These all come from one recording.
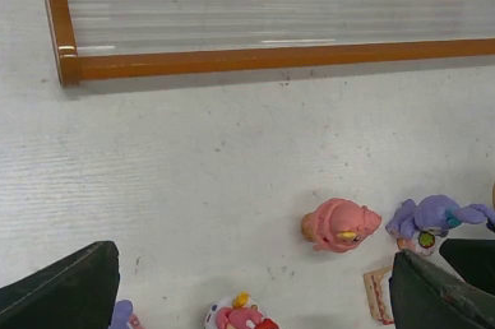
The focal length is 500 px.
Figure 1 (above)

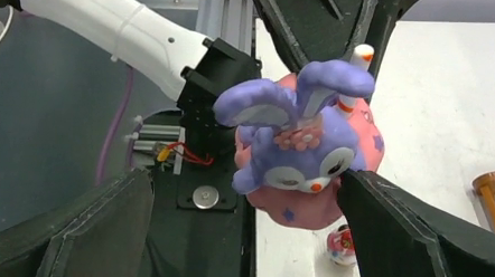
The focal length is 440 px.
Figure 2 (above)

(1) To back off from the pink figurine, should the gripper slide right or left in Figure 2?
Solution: left
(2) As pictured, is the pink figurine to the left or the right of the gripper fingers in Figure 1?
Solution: right
